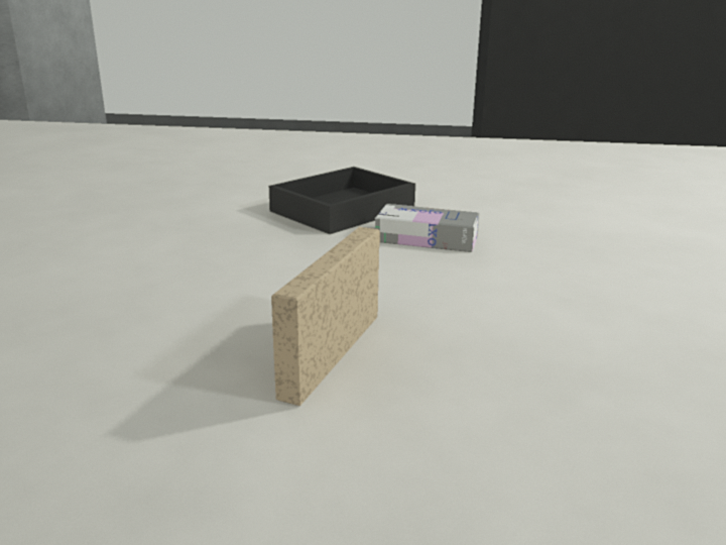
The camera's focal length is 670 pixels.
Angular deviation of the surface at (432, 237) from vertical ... 0°
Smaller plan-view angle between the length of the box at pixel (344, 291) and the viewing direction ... 22°
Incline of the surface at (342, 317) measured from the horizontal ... 90°
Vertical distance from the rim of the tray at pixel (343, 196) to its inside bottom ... 1.6 centimeters
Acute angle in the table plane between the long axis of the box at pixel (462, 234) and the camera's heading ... 75°
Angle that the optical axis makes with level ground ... 23°
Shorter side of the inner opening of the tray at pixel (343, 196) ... 5.9 centimeters
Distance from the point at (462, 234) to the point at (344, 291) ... 14.8 centimeters
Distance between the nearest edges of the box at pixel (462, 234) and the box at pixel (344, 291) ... 10.1 centimeters
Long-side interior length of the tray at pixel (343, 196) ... 7.7 centimeters
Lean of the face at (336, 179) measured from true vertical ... 0°
